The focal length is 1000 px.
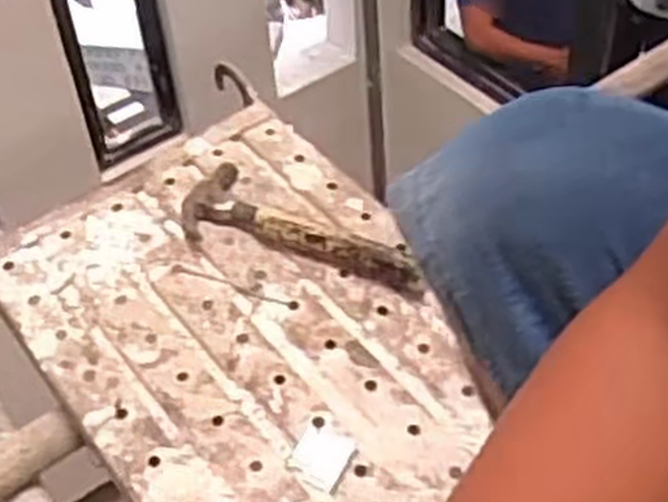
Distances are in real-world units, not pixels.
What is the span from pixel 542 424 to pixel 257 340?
0.627 metres

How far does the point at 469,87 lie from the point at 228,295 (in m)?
1.949

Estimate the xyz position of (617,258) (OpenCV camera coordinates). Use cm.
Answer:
(12.6, 0.2, 45.6)

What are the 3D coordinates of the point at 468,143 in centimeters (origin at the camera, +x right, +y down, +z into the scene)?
(6.7, -5.4, 50.3)

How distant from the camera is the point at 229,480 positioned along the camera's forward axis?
90.7 cm

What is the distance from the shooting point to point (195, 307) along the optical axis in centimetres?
103.7

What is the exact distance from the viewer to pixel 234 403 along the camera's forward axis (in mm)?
961

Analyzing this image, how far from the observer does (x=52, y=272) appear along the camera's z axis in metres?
1.074

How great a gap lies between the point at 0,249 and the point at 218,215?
0.242m

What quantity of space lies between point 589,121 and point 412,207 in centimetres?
10.0

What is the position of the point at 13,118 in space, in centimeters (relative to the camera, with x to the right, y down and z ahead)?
(-81.3, -33.5, 249.3)

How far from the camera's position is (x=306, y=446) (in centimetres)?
92.7

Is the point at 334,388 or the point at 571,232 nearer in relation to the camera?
the point at 571,232

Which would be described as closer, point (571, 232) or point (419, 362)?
point (571, 232)

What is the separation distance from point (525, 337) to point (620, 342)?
0.099 meters

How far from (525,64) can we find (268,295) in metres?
1.989

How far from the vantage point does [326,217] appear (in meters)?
1.113

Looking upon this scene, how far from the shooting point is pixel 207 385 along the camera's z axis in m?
0.974

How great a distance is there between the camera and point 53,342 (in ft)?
3.318

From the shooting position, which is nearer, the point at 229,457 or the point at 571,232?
the point at 571,232

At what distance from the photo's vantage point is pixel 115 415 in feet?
3.131
